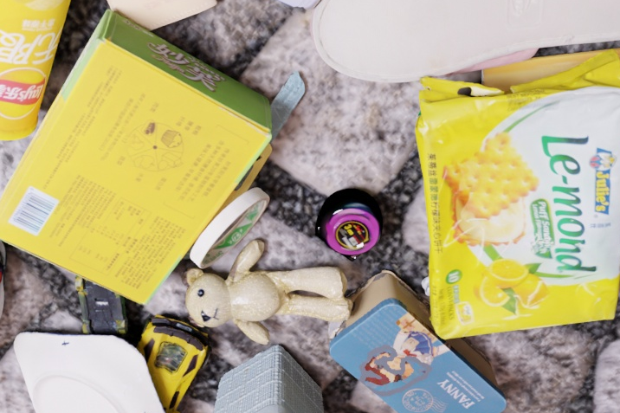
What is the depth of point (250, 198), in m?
0.696
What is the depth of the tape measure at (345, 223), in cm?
70.5
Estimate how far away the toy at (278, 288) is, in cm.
72.9
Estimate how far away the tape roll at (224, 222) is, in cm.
69.1
